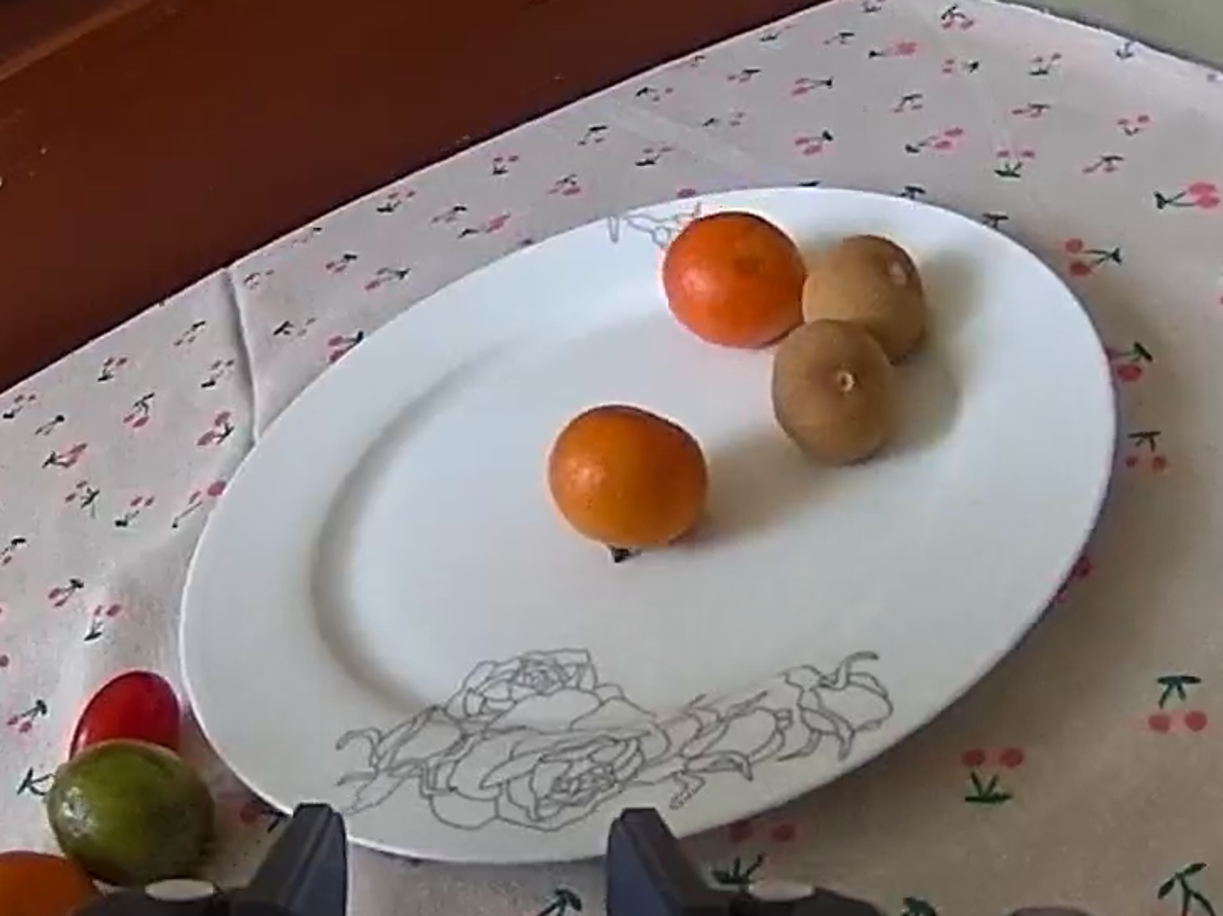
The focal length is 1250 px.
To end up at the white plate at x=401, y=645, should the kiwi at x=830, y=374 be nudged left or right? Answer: left
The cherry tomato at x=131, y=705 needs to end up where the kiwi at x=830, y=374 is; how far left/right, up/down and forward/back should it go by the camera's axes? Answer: right: 5.6 inches, then up: 2.6 inches, then back: 1.1 inches
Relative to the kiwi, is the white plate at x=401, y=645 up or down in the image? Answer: down
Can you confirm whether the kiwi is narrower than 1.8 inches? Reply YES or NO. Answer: YES
